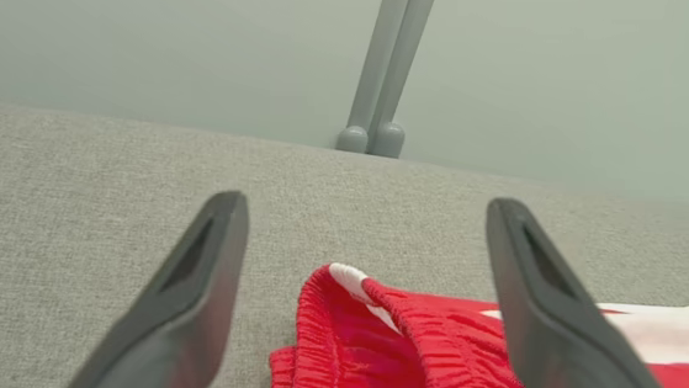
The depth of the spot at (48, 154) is 331 millimeters.
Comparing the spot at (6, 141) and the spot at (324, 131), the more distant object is the spot at (324, 131).
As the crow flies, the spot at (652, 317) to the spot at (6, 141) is 361 millimeters.
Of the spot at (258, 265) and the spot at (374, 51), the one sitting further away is the spot at (374, 51).
